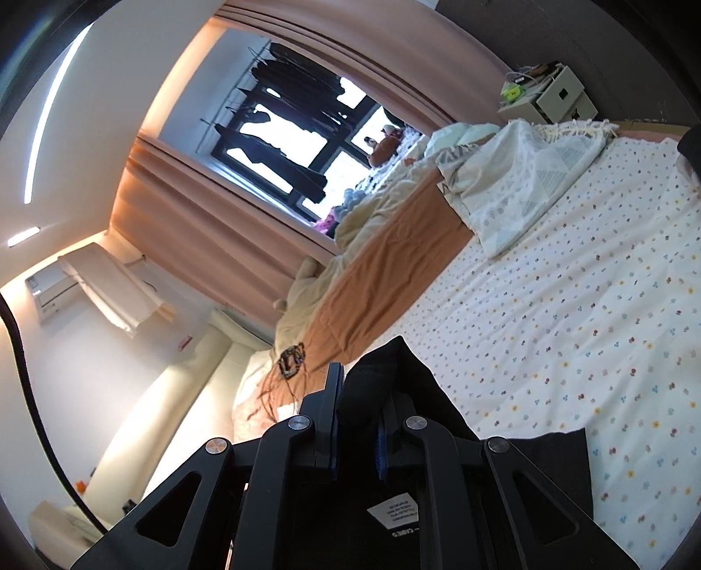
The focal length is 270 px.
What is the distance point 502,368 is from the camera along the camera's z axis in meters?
0.327

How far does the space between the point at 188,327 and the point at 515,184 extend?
2.044 meters

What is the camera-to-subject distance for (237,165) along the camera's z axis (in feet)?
7.050

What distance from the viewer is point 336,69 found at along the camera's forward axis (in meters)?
1.065

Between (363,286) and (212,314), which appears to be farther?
(212,314)

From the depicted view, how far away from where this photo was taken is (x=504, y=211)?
0.497m

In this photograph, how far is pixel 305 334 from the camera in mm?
1031

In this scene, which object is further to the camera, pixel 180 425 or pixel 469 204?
pixel 180 425

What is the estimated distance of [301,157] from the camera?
2.229 meters

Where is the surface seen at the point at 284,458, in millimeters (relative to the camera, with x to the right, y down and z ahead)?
(-19, 42, 61)

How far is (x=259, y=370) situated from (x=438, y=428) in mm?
1634

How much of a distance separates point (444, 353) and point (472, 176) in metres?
0.525

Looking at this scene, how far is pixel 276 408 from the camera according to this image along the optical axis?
3.188 ft

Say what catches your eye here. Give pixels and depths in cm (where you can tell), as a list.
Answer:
- window (306, 136)
- pale patterned throw (522, 176): 48.6 cm
- white label (394, 515)
- black garment (408, 382)
- small nightstand (557, 94)

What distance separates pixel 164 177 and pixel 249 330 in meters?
1.295

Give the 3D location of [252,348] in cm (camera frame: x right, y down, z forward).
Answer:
(-73.5, 34.1, 181.8)

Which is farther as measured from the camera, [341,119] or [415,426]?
[341,119]

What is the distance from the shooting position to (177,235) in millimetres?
1572
